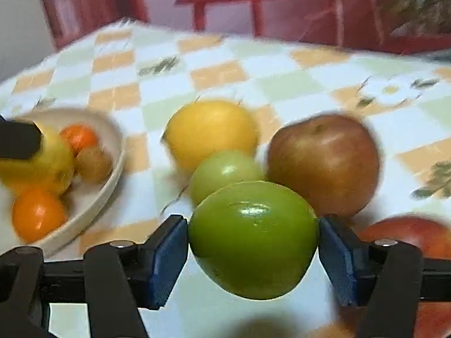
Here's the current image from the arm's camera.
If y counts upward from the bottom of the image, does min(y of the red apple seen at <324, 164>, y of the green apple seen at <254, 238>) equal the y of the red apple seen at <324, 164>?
no
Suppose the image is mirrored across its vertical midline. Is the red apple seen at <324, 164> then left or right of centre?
left
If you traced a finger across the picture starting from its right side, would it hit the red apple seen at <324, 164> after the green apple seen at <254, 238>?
no
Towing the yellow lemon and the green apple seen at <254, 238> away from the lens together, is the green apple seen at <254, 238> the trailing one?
yes
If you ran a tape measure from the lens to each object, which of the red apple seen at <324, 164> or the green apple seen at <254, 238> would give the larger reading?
the red apple
